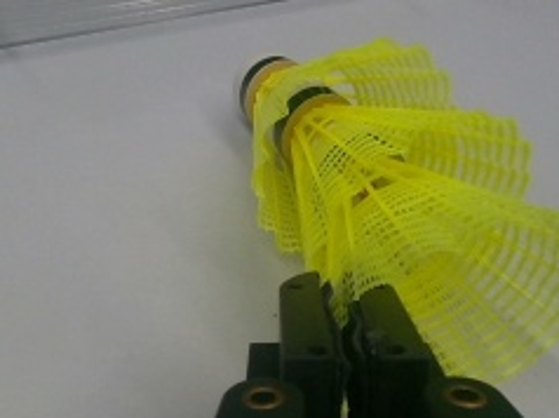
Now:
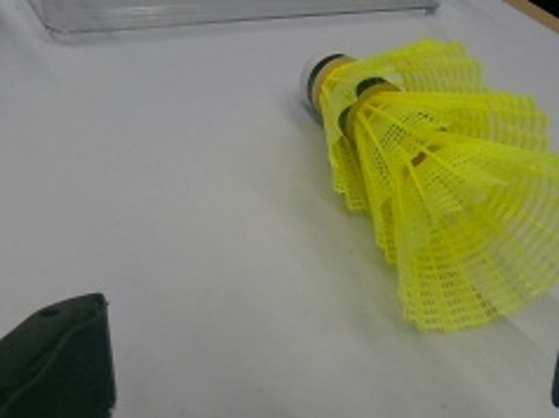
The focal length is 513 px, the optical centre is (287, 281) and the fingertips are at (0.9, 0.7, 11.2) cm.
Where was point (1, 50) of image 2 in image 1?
out of view
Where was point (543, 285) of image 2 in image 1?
[520, 362]
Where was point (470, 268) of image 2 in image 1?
[433, 332]
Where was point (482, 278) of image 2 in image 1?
[445, 346]
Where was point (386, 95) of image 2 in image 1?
[331, 108]
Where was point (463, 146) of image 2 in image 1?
[415, 185]
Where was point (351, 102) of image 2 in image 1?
[283, 117]
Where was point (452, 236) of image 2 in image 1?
[404, 293]
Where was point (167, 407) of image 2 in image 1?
out of view
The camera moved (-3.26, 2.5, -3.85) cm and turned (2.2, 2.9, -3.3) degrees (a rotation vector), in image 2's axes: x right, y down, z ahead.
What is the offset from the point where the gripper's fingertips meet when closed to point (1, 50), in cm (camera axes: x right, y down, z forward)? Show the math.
Match in image 1: out of view, so can't triangulate
Estimated depth: about 21.5 cm
Right of the camera: about -12.2 cm
Down from the camera: about -9.8 cm
From the fingertips = (right, down, depth) - fingertips = (-12.2, -9.8, 21.5) - (0.9, 0.7, 11.2) = (-13.1, -10.5, 10.3) cm
Between the fingers? no
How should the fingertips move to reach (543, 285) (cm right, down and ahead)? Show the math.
Match in image 1: (520, 362)
Lens distortion: small
Corrected for the turn = (520, 362) rotated by (-2.2, -2.9, 3.3) degrees = (485, 393)
Disparity in y = 393 - 285 = 108 px
Pixels from centre = 393 - 281 = 112 px
Depth = (focal length * move down - pixels from centre * move ahead) / disparity = (513 * 2.5 - 112 * (-3.85)) / 108 = (1282.5 - (-431.2)) / 108 = 1713.7 / 108 = 15.9 cm
Right of the camera = (x - centre x) * depth / focal length = (543 - 287) * 15.9 / 513 = 7.9 cm
Down from the camera = (y - centre y) * depth / focal length = (285 - 281) * 15.9 / 513 = 0.1 cm
From the fingertips = (right, down, depth) - fingertips = (7.9, 0.1, 15.9) - (0.9, 0.7, 11.2) = (7.0, -0.6, 4.7) cm
Between the fingers? no
